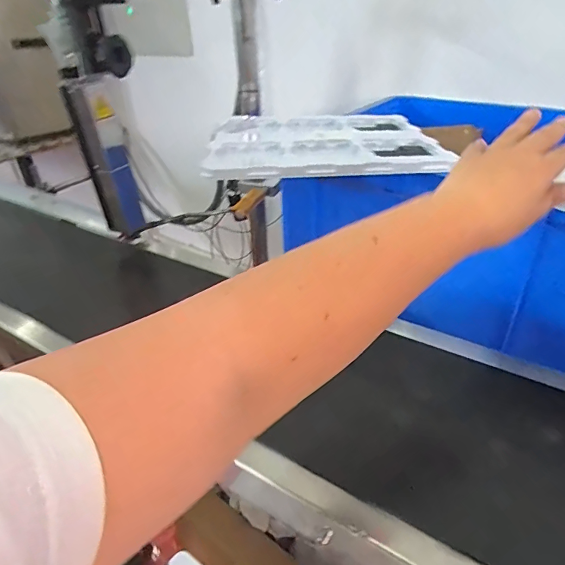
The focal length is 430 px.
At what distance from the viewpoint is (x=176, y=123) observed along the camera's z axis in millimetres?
1606

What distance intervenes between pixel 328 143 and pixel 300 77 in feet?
1.634

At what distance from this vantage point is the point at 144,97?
55.73 inches

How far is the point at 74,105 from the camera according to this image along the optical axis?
1.901ft

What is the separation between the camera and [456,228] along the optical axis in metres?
0.275

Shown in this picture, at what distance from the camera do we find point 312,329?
21.2 centimetres

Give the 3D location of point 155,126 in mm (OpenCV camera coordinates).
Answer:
(-458, -563, 1568)

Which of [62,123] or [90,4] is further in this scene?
[62,123]

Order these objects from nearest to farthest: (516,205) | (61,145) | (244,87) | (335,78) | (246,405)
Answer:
(246,405)
(516,205)
(244,87)
(335,78)
(61,145)

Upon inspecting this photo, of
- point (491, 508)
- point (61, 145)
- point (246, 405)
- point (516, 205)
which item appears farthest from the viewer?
point (61, 145)

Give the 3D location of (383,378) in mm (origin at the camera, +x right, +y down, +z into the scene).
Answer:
(99, 94, 426)

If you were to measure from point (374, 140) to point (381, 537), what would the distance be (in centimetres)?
50.7

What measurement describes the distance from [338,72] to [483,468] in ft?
3.198

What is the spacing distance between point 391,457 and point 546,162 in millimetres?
263

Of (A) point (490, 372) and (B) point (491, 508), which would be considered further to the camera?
(A) point (490, 372)

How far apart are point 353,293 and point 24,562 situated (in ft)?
0.566

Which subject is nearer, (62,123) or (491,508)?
(491,508)

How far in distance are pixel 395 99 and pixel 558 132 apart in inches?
25.67

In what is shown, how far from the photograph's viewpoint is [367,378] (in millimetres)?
425

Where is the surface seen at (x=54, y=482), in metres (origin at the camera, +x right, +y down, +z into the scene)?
(-0.072, 0.063, 0.137)

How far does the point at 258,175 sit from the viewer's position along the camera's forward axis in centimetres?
51.7

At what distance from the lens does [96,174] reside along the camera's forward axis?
23.83 inches

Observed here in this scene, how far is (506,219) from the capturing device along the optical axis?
0.300 metres
